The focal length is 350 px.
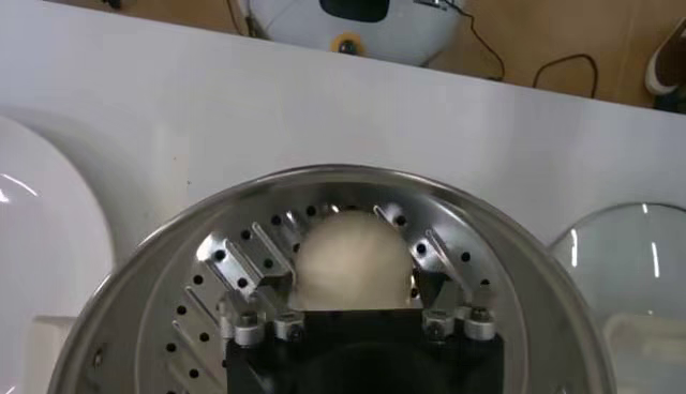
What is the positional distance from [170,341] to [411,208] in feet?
0.64

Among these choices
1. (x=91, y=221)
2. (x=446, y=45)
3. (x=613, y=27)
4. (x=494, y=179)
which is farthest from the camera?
(x=613, y=27)

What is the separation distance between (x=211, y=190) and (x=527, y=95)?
370 millimetres

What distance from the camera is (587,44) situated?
1.15 metres

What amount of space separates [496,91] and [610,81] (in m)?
1.09

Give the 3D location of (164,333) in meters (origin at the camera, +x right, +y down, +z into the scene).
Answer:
(-0.127, 0.092, 0.246)

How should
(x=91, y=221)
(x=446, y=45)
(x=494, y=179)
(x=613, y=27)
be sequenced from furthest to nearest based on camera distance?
(x=613, y=27) > (x=446, y=45) > (x=494, y=179) > (x=91, y=221)

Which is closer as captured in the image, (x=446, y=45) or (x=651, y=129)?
(x=651, y=129)

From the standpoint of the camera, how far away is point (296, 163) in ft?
1.27

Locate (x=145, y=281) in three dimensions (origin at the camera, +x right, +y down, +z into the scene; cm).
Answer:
(-12.4, 4.8, 21.7)

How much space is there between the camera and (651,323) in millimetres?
367

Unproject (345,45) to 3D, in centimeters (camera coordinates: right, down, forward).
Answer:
(0.1, -39.2, 87.6)

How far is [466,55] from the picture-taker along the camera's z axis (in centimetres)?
112.6

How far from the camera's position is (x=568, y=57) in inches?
45.38

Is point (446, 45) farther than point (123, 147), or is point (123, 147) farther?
point (446, 45)

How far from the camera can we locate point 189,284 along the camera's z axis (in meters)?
0.24

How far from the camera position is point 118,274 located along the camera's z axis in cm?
16.8

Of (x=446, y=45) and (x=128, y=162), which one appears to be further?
(x=446, y=45)

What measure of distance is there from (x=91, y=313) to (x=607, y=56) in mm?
1506

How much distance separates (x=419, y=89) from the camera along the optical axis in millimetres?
390

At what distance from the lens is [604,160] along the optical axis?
1.354 feet

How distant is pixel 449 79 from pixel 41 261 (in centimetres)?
48.4

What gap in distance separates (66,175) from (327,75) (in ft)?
0.93
